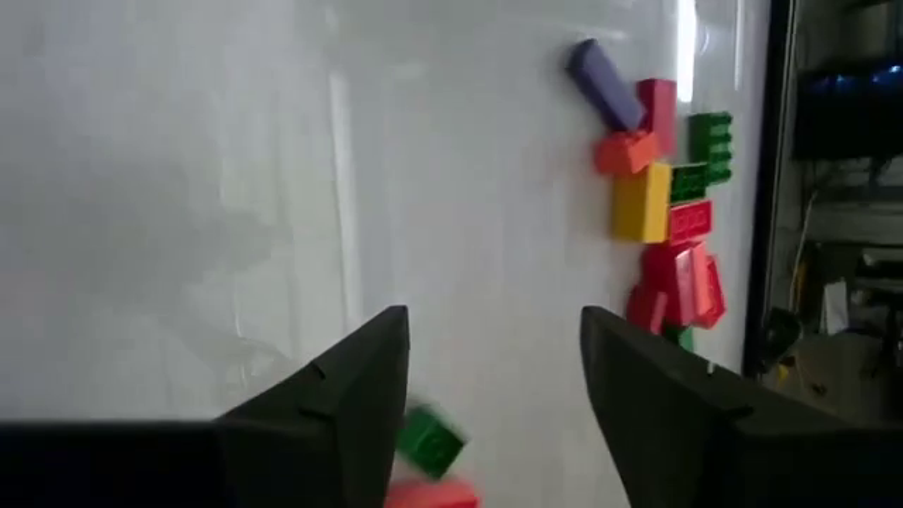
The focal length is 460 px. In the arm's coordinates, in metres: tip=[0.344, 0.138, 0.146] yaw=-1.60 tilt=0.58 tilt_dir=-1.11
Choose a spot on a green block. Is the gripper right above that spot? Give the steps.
Green block: pixel (431, 445)
Going straight down, the gripper lands at: (325, 262)
Error right in the image ≈ 0.054 m
Error up in the image ≈ -0.107 m
Image right, in the arm's axes = (cos(yaw), sin(yaw)) = (cos(-1.60), sin(-1.60)) = (-0.029, -1.000)
Image up, in the arm's axes = (-sin(yaw), cos(yaw)) = (1.000, -0.029)
Move = error right · image right + error up · image up = 0.054 · (-0.029, -1.000) + (-0.107) · (1.000, -0.029) = (-0.109, -0.051) m
Target = tip + move = (0.344, 0.138) + (-0.109, -0.051) = (0.235, 0.087) m
Length of the move = √((-0.109)² + (-0.051)²) = 0.120 m
Lined up (within 0.02 m)? 0.120 ≥ 0.02, so no
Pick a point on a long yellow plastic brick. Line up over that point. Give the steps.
Long yellow plastic brick: pixel (641, 198)
Going straight down, the gripper lands at: (325, 262)
Error right in the image ≈ 0.233 m
Error up in the image ≈ 0.037 m
Image right, in the arm's axes = (cos(yaw), sin(yaw)) = (cos(-1.60), sin(-1.60)) = (-0.029, -1.000)
Image up, in the arm's axes = (-sin(yaw), cos(yaw)) = (1.000, -0.029)
Move = error right · image right + error up · image up = 0.233 · (-0.029, -1.000) + 0.037 · (1.000, -0.029) = (0.030, -0.234) m
Target = tip + move = (0.344, 0.138) + (0.030, -0.234) = (0.374, -0.096) m
Length of the move = √(0.030² + (-0.234)²) = 0.236 m
Lined up to begin with (within 0.02 m)? 0.236 ≥ 0.02, so no
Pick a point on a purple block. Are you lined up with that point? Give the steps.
Purple block: pixel (610, 96)
Going straight down, the gripper lands at: (325, 262)
Error right in the image ≈ 0.205 m
Error up in the image ≈ 0.109 m
Image right, in the arm's axes = (cos(yaw), sin(yaw)) = (cos(-1.60), sin(-1.60)) = (-0.029, -1.000)
Image up, in the arm's axes = (-sin(yaw), cos(yaw)) = (1.000, -0.029)
Move = error right · image right + error up · image up = 0.205 · (-0.029, -1.000) + 0.109 · (1.000, -0.029) = (0.103, -0.208) m
Target = tip + move = (0.344, 0.138) + (0.103, -0.208) = (0.447, -0.070) m
Length of the move = √(0.103² + (-0.208)²) = 0.232 m
Lined up (within 0.02 m)? 0.232 ≥ 0.02, so no
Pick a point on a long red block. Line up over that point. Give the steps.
Long red block: pixel (692, 216)
Going straight down, the gripper lands at: (325, 262)
Error right in the image ≈ 0.309 m
Error up in the image ≈ 0.023 m
Image right, in the arm's axes = (cos(yaw), sin(yaw)) = (cos(-1.60), sin(-1.60)) = (-0.029, -1.000)
Image up, in the arm's axes = (-sin(yaw), cos(yaw)) = (1.000, -0.029)
Move = error right · image right + error up · image up = 0.309 · (-0.029, -1.000) + 0.023 · (1.000, -0.029) = (0.014, -0.310) m
Target = tip + move = (0.344, 0.138) + (0.014, -0.310) = (0.358, -0.172) m
Length of the move = √(0.014² + (-0.310)²) = 0.310 m
Lined up to begin with (within 0.02 m)? 0.310 ≥ 0.02, so no
